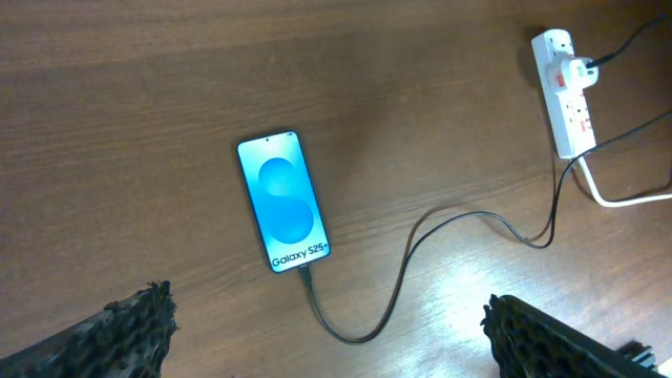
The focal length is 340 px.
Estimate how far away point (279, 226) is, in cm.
40.0
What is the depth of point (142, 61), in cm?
37.3
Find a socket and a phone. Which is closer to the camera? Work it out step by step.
Socket: pixel (551, 43), depth ≈ 53.6 cm
Phone: pixel (290, 224), depth ≈ 40.3 cm
Compare the depths: 40.3 < 53.6
Answer: phone
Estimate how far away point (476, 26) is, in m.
0.521
